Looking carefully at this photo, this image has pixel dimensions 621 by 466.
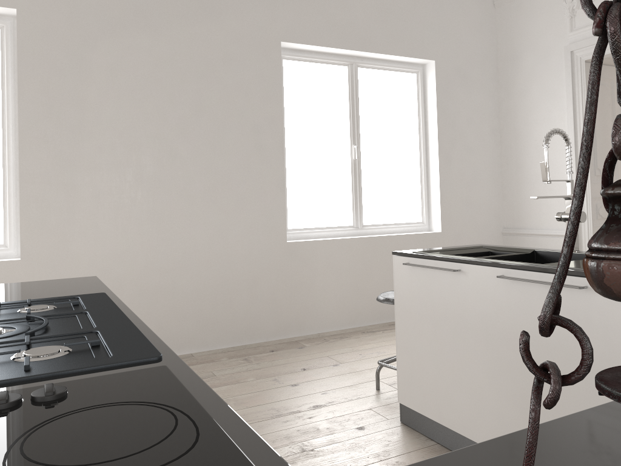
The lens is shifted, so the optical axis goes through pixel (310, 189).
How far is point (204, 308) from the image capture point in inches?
170

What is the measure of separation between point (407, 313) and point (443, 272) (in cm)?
37

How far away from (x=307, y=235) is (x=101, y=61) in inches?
90.1

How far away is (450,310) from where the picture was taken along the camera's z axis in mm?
2435

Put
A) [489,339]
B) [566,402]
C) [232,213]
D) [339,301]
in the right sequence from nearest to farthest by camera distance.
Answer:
[566,402] < [489,339] < [232,213] < [339,301]

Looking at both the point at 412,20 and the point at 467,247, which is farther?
the point at 412,20

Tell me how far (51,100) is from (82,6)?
75 centimetres

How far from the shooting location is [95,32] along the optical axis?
403cm

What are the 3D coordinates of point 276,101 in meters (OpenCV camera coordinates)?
(-0.29, -0.77, 4.70)

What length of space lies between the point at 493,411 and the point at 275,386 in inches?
62.1

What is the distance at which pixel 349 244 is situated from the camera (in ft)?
16.4

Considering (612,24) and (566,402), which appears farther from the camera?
(566,402)

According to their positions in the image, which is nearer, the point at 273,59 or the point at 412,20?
the point at 273,59

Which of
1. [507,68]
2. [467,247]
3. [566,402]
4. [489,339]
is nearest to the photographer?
[566,402]

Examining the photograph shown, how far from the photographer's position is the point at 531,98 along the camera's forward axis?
5558 millimetres

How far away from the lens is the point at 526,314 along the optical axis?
2.06 m

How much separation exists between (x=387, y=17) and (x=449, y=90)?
3.31 feet

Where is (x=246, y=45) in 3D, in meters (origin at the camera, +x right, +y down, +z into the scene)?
(-0.55, -1.24, 4.59)

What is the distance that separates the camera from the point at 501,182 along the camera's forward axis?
19.4ft

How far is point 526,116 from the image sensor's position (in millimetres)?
5616

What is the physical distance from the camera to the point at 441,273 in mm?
2486

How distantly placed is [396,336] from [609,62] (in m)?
3.91

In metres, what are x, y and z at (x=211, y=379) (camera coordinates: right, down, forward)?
(-0.66, 1.26, 3.58)
